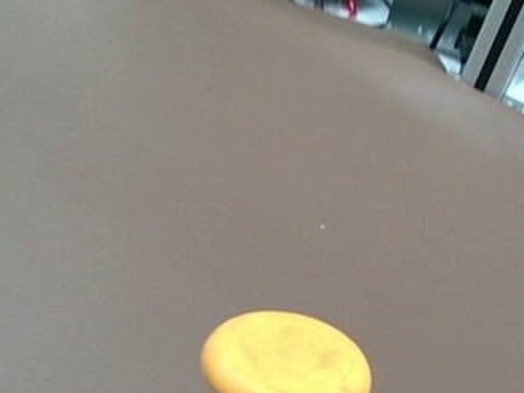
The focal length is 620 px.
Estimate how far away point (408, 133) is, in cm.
49.7
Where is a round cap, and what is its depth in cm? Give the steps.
Location: (293, 373)
Endpoints: (203, 369), (369, 369)
Span in the image = 369 - 203 = 166 px
Real span ~ 3.7 cm
Distance = focal length * real span / span in the image = 620 * 3.7 / 166 = 13.8 cm
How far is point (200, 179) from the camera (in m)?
0.40
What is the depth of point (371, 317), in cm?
34.3
